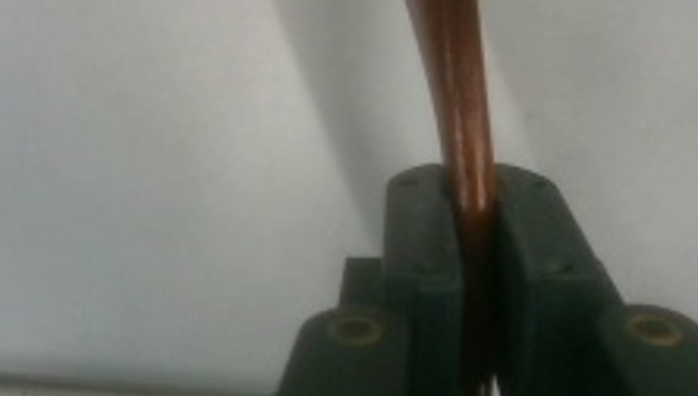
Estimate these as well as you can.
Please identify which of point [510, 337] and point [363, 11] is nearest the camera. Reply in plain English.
Point [510, 337] is closest.
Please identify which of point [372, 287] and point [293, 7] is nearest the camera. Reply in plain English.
Point [372, 287] is closest.
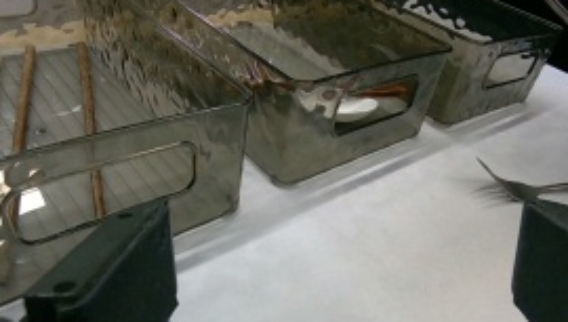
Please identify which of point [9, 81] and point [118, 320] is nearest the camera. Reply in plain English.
Point [118, 320] is closest.
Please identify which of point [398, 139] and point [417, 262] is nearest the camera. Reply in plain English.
Point [417, 262] is closest.
